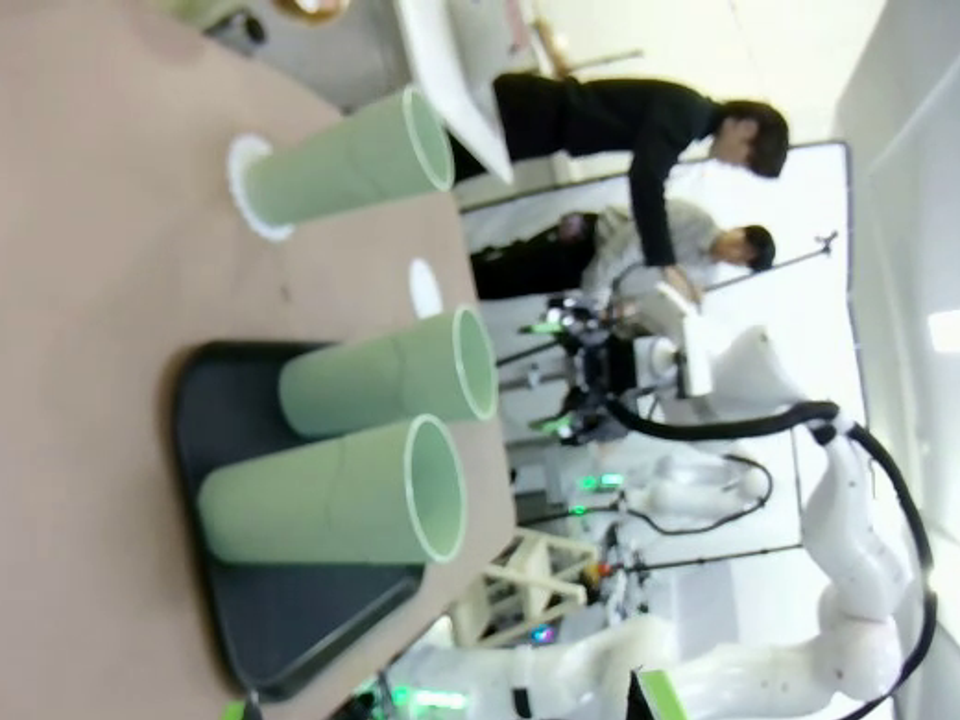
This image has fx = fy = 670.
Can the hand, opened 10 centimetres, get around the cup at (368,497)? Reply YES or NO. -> YES
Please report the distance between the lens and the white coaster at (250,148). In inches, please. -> That's 21.3 inches.
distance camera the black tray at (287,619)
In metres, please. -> Looks like 0.505 metres.
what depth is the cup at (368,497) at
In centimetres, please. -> It's roughly 36.6 centimetres from the lens.
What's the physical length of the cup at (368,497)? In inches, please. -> 6.7 inches.
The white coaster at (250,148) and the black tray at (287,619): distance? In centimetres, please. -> 40.0 centimetres
